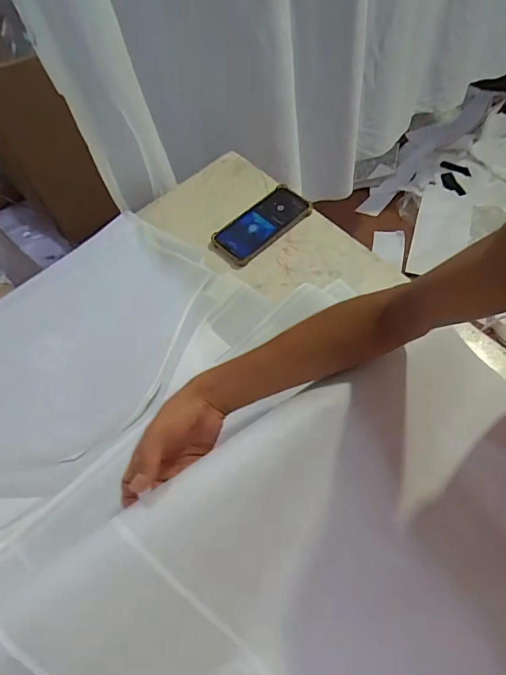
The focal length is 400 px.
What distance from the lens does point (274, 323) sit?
0.605 meters

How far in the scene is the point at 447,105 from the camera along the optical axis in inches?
56.96

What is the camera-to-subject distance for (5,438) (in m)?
0.576

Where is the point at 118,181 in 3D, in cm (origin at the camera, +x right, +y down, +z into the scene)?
(-21.6, -24.8, 77.3)

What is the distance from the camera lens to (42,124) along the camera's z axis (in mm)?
962

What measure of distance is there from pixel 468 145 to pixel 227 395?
2047 mm

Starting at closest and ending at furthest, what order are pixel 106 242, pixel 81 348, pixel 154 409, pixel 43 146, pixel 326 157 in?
pixel 154 409, pixel 81 348, pixel 106 242, pixel 43 146, pixel 326 157

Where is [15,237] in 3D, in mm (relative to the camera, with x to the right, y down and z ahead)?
(-842, -328, 1664)

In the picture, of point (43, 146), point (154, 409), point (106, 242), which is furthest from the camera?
point (43, 146)

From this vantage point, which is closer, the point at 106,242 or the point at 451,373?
the point at 451,373

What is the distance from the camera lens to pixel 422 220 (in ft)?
5.588

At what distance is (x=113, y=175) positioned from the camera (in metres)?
0.759

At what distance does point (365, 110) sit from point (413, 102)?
26.4 cm

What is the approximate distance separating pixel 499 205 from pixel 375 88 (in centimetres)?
86.2

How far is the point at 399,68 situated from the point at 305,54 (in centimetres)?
43.1

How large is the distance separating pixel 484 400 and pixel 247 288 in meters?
0.376

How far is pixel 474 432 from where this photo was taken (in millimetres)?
452

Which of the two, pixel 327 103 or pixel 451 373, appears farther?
pixel 327 103

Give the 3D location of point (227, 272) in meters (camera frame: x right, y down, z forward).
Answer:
(-0.031, -0.091, 0.674)

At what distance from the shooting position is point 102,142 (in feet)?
2.367

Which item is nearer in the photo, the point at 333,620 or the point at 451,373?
the point at 333,620

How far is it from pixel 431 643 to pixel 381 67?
130.2cm

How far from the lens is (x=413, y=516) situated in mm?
411
